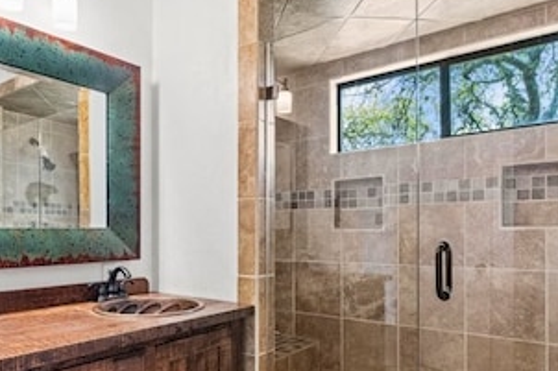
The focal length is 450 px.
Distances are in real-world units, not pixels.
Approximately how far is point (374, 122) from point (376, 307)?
997 mm

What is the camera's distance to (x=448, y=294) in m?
2.37

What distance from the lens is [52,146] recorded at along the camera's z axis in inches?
69.5

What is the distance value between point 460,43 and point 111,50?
1740 millimetres

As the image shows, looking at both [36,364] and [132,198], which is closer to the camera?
[36,364]

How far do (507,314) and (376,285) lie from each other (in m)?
0.61

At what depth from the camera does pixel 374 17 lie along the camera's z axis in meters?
2.30

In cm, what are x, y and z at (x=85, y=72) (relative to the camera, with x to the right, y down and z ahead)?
(-86, -49, 190)

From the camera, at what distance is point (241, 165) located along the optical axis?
1.91 m

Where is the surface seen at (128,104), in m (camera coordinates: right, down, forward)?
(-0.73, -0.38, 2.07)

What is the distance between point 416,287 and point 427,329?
24cm

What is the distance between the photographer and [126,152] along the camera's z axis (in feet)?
6.72

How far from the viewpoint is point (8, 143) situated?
1.61 metres

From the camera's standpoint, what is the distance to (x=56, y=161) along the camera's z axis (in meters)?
1.78

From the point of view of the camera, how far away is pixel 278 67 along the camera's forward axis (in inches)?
82.5

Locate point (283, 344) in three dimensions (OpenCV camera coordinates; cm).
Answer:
(0, 74, 203)

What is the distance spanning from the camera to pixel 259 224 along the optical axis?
1.87 metres

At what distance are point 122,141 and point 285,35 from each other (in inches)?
35.5

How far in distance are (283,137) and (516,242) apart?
123cm

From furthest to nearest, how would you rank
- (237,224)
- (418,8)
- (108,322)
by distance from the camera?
(418,8), (237,224), (108,322)

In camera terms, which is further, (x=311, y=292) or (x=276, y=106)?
(x=311, y=292)

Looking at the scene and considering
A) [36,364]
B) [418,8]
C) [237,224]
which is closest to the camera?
[36,364]

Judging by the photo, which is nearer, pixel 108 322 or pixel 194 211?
pixel 108 322
